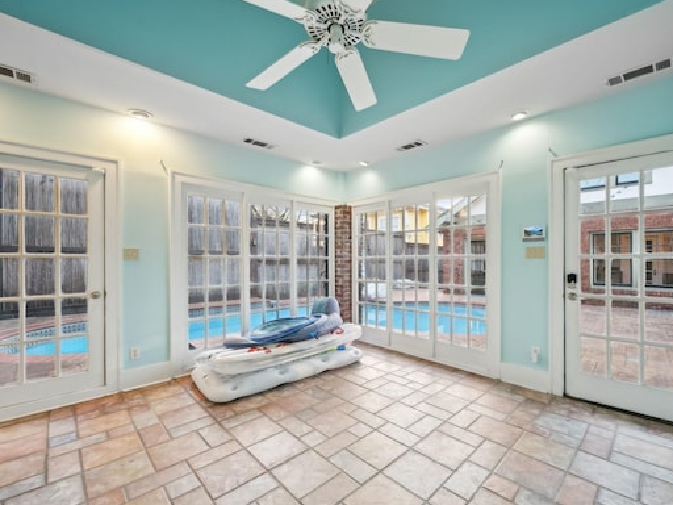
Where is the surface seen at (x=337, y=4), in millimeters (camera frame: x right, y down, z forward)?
(14, -1346, 1755)

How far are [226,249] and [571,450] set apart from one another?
146 inches

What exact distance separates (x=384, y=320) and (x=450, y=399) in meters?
1.81

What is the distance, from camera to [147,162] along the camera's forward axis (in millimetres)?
3380

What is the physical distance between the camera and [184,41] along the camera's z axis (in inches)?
104

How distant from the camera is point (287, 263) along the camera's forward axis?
4467 mm

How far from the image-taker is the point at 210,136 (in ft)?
12.2

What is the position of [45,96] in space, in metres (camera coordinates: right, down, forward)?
(-2.47, -1.32, 2.90)

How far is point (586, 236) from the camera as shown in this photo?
8.73 ft

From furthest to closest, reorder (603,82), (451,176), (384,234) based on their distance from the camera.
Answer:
1. (384,234)
2. (451,176)
3. (603,82)

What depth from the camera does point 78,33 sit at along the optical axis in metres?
2.25

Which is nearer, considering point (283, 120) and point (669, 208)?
point (669, 208)

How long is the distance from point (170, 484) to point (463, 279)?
10.3 ft

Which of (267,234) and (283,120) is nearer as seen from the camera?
(283,120)

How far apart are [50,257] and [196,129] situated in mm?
1810

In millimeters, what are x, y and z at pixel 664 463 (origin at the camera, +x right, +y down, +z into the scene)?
(2046, 1315, 1769)

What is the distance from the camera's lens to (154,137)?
3.42 metres

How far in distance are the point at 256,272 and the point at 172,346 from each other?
49.5 inches

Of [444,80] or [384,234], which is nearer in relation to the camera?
[444,80]

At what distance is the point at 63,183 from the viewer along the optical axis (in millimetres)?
3035

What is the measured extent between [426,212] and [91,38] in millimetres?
3433

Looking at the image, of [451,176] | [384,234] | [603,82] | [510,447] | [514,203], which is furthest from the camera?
[384,234]

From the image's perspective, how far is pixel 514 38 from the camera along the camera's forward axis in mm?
2255
